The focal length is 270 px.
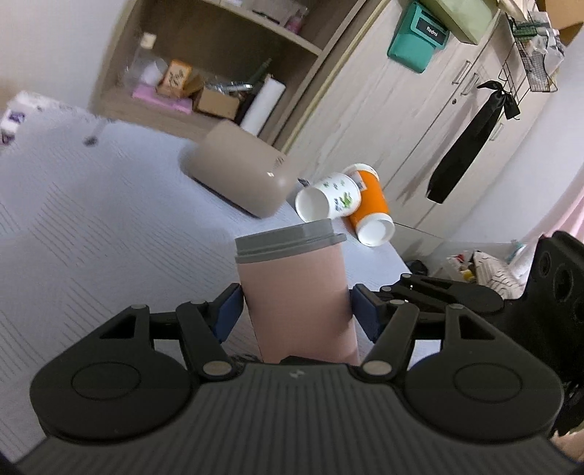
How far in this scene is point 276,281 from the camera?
0.416 feet

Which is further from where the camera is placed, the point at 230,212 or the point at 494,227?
the point at 494,227

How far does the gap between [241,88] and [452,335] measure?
872mm

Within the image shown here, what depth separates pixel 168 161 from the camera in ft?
0.964

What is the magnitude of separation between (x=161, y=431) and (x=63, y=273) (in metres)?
0.158

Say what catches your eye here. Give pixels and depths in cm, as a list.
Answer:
- grey lid [288,238]: 13.1 cm
- wardrobe [420,128]: 75.4 cm
- pink cup [296,292]: 12.6 cm

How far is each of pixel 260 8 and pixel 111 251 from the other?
33.88 inches

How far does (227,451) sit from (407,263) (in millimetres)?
1471

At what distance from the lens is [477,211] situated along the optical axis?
4.092 ft

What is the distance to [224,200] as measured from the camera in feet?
0.992

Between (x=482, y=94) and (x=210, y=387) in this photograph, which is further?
(x=482, y=94)

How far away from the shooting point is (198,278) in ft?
0.665

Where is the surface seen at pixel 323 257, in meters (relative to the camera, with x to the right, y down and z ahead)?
(0.013, 0.015, 0.130)

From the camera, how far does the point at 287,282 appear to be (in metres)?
0.126

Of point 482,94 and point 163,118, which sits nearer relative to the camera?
point 163,118

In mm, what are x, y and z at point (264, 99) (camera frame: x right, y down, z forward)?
(-86, -345, 690)

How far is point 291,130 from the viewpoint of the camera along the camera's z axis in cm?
67.3

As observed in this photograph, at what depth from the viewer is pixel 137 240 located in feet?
0.627
